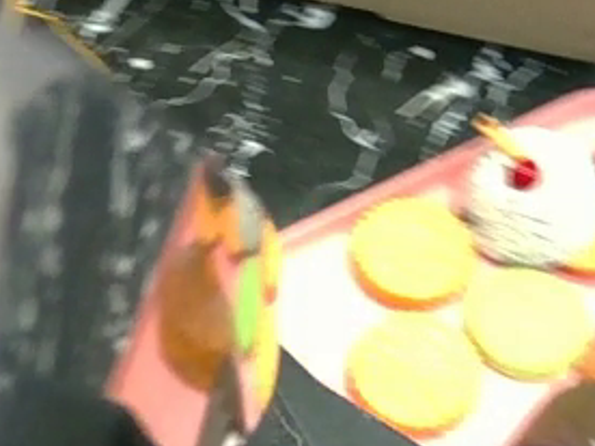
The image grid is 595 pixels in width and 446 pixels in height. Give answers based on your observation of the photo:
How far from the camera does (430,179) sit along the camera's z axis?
41.5 centimetres

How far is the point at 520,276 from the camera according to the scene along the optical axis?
0.392 metres

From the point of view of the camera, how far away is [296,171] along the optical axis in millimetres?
431

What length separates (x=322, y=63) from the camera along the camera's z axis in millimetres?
463

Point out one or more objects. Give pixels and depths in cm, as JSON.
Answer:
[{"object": "small orange pastry", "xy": [410, 253], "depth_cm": 39.5}]

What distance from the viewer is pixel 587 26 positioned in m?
0.431

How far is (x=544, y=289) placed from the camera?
389mm

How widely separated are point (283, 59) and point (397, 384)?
177 millimetres

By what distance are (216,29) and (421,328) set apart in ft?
0.626

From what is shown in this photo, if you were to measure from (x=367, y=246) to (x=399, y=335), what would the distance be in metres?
0.041

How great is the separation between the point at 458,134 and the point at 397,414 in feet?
0.466

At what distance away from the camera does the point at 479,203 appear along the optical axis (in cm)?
39.3

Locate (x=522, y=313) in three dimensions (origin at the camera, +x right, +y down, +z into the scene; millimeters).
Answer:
(84, 35, 383)

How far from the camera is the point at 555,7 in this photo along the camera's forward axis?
426 millimetres

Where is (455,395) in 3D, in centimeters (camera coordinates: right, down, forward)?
(5.7, 6.4, 36.5)
